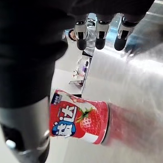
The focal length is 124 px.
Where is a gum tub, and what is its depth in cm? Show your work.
Location: (78, 121)
Edge pixels: (75, 137), (82, 99)
Size in pixels = √((82 - 75)² + (137 - 99)²) = 39 px
Actual size ≈ 5.6 cm
Distance from the camera = focal length · actual size / size in pixels = 124 · 5.6 / 39 = 17.8 cm
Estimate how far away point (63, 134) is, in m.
0.173
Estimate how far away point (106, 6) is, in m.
0.084
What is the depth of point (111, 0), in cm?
7.8
